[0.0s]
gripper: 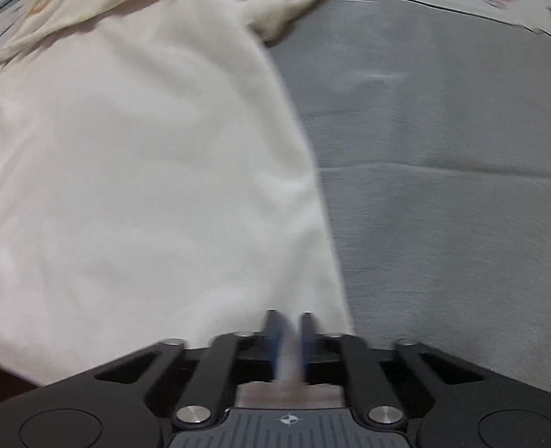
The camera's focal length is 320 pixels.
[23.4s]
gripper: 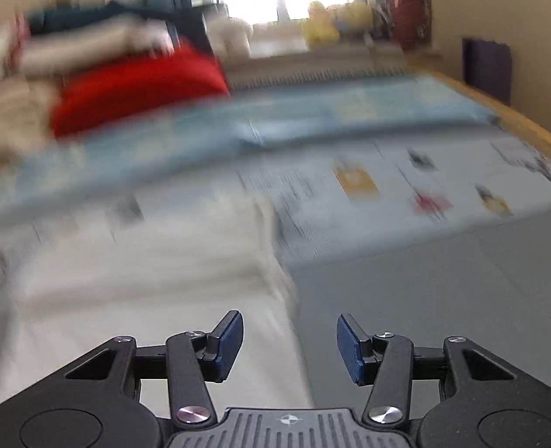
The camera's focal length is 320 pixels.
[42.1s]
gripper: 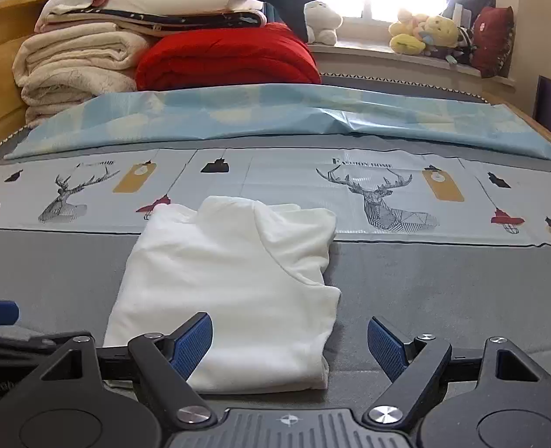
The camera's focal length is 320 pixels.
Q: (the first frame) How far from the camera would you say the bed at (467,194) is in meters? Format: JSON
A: {"estimate_m": 0.193}
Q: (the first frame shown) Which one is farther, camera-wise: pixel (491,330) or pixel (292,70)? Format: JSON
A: {"estimate": "pixel (292,70)"}
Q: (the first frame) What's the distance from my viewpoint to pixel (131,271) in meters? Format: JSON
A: {"estimate_m": 0.199}
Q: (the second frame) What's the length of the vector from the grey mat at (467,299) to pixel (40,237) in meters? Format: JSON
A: {"estimate_m": 0.853}
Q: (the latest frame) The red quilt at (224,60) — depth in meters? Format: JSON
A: {"estimate_m": 0.873}
